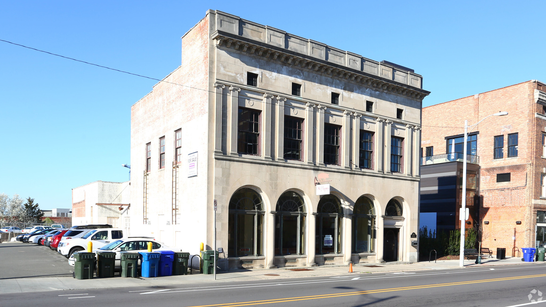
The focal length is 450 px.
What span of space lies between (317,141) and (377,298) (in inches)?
529

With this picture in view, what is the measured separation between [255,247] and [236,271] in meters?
1.96

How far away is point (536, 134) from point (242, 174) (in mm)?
29251

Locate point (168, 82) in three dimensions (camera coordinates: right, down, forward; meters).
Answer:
(-6.49, -4.39, 28.02)

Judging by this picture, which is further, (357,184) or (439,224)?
(439,224)

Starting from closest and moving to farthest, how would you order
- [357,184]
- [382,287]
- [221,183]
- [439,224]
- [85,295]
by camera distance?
[85,295]
[382,287]
[221,183]
[357,184]
[439,224]

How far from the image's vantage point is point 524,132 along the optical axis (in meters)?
39.2

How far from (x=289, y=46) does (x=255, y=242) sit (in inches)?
436

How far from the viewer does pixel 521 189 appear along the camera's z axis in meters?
39.1

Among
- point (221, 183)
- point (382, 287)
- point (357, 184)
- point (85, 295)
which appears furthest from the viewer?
point (357, 184)

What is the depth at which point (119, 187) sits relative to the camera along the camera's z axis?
59.0m

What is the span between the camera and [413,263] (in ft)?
101

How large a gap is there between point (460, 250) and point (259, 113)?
15097mm

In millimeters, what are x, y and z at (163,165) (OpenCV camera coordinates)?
(-7046, 743, 29031)

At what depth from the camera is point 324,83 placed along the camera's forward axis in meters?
27.3

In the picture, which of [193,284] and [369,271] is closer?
[193,284]

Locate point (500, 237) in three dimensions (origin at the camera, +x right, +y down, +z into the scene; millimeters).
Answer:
(20112, 7467, 40094)

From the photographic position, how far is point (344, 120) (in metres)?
28.0

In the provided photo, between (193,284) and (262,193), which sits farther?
(262,193)

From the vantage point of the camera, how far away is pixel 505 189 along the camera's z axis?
4009 centimetres

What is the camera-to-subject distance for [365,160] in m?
29.4

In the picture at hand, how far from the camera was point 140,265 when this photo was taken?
2003 cm

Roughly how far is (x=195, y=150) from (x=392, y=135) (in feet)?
46.3
